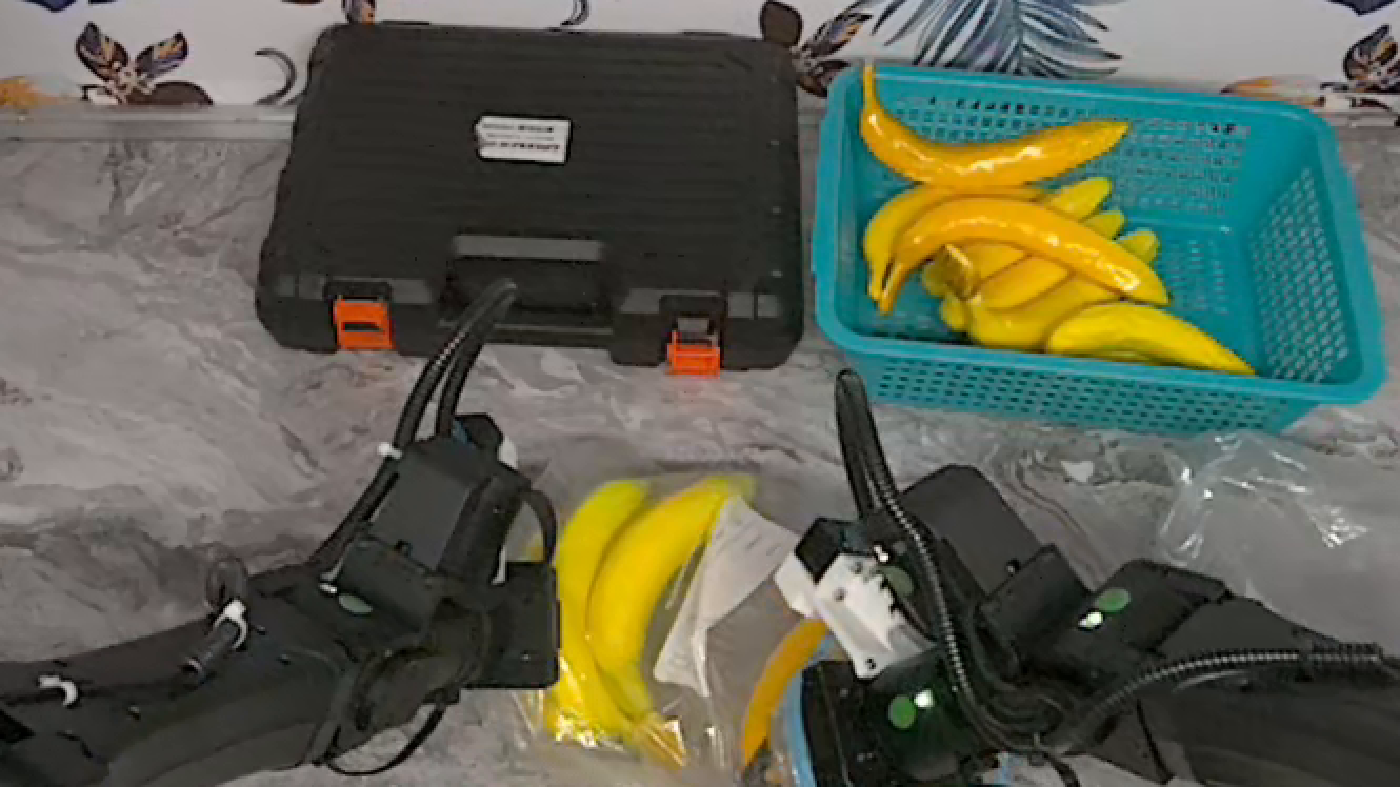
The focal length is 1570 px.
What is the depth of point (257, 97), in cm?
128.0
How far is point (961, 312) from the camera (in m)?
1.06
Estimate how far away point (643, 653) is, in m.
0.88
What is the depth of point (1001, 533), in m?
0.70
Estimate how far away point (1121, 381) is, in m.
1.00
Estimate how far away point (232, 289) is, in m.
1.14
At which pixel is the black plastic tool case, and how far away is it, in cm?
(521, 194), 110.3 cm
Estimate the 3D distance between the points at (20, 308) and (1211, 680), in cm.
86.0
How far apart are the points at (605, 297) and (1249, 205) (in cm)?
47.7
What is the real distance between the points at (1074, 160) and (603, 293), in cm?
35.9
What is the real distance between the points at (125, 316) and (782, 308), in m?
0.47
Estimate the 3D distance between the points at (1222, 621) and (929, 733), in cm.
16.2
